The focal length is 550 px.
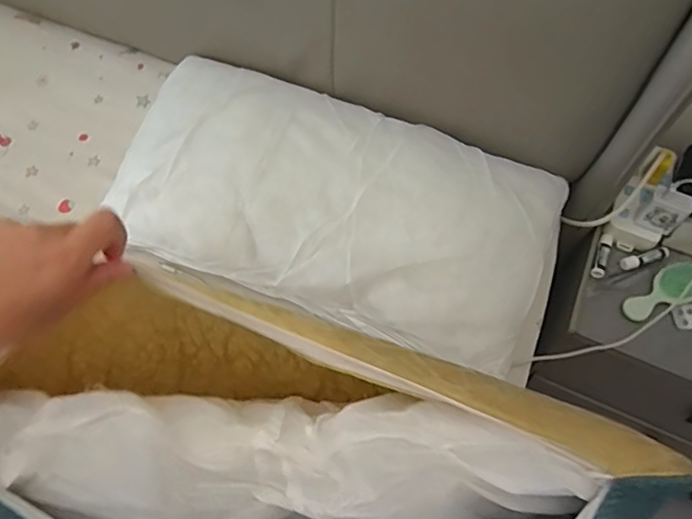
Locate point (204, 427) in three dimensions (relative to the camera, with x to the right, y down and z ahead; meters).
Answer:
(-0.086, 0.102, 0.333)

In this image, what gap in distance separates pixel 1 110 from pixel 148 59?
227 millimetres

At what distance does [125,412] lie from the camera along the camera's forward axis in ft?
1.077

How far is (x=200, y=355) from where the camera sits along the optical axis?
0.427m

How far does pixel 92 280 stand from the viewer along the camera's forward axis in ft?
1.113

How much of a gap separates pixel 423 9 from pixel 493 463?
1.670 ft

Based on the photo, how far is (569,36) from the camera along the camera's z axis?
598 millimetres

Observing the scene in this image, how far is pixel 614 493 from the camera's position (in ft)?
0.978

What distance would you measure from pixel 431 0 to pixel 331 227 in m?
0.280

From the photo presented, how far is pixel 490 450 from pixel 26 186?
71.6 centimetres

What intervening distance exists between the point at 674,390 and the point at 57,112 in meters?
0.947

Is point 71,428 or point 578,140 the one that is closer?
point 71,428

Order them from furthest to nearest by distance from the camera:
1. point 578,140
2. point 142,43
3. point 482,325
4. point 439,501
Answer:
point 142,43, point 578,140, point 482,325, point 439,501

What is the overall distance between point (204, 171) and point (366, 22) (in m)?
0.259

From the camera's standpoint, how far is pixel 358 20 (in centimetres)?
63.3

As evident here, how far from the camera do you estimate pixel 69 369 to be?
1.299 ft

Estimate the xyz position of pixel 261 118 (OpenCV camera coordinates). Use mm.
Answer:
(-104, -175, 676)

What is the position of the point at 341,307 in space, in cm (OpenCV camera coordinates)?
(-0.6, 5.4, 62.0)

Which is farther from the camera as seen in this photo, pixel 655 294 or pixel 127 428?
pixel 655 294

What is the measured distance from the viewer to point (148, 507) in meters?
0.305

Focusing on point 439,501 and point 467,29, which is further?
point 467,29

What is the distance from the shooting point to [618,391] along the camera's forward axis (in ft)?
2.414

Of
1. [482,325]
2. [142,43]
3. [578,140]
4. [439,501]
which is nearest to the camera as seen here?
[439,501]
